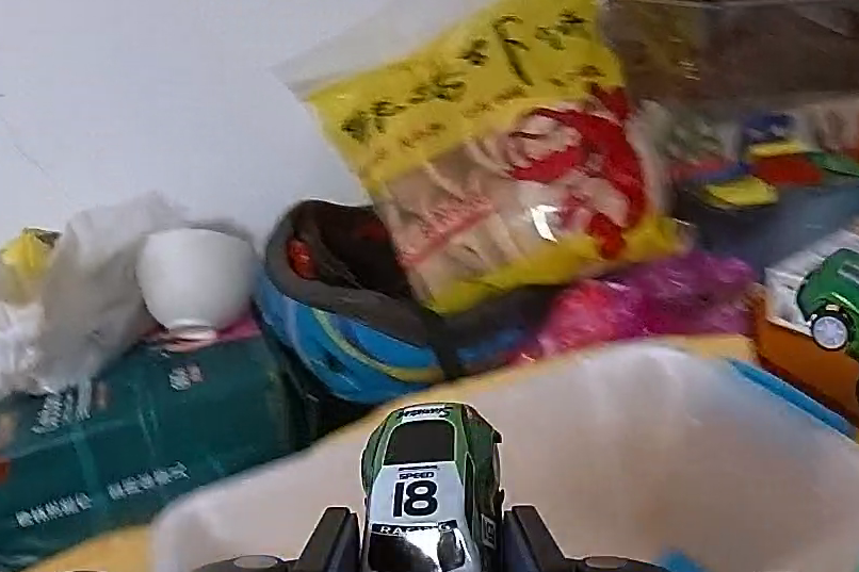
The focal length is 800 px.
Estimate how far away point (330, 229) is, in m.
0.640
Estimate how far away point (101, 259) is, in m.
0.552
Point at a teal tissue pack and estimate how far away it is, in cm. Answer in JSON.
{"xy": [111, 441], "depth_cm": 51.5}
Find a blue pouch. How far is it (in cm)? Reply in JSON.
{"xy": [344, 315], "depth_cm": 54.7}
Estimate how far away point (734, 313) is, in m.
0.542
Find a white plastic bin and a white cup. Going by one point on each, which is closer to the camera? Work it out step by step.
White plastic bin: pixel (653, 366), depth ~ 38.8 cm
White cup: pixel (195, 279), depth ~ 57.9 cm
Depths: 38.8 < 57.9
Closer to the camera: white plastic bin
